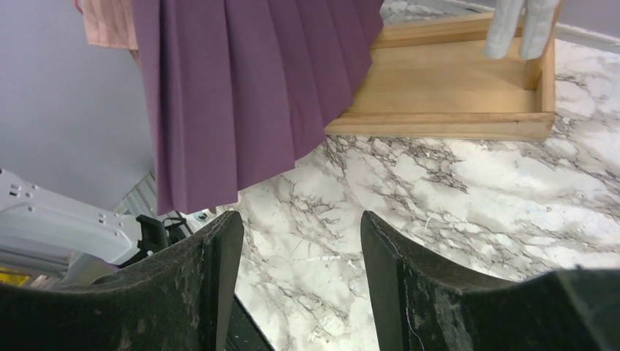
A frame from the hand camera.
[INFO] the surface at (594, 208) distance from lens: 16 inches
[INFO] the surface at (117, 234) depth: 18 inches
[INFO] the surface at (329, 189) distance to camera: 23 inches
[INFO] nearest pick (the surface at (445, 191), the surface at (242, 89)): the surface at (242, 89)
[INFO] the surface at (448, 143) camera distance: 21 inches
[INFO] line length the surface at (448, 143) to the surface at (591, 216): 8 inches
